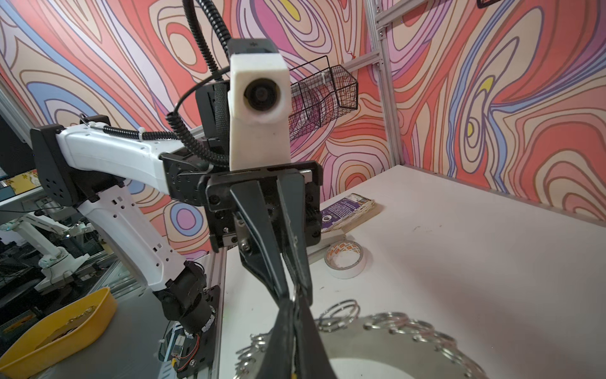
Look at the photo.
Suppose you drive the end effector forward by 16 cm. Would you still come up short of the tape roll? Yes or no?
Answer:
Yes
